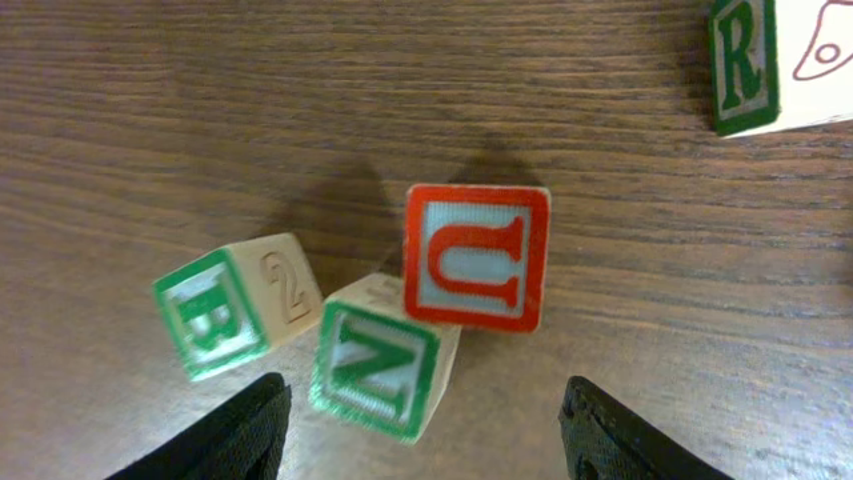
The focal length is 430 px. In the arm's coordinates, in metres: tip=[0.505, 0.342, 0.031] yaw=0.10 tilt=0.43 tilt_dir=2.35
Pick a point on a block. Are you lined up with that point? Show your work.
Block: at (475, 248)
Where the gripper would land: (424, 392)
Gap right in the image ≈ 0.010 m
Gap up in the image ≈ 0.033 m
Image right, in the arm's axes = (cos(yaw), sin(yaw)) = (cos(0.10), sin(0.10)) = (0.995, 0.100)
Image up, in the arm's axes = (-sin(yaw), cos(yaw)) = (-0.100, 0.995)
Move = gap right × image right + gap up × image up = 0.010 × (0.995, 0.100) + 0.033 × (-0.100, 0.995) = (0.007, 0.034) m
New position = tip + move = (0.505, 0.342) + (0.007, 0.034) = (0.512, 0.376) m
Length of the move = √(0.007² + 0.034²) = 0.035 m
Lined up (within 0.02 m)? 0.035 ≥ 0.02, so no
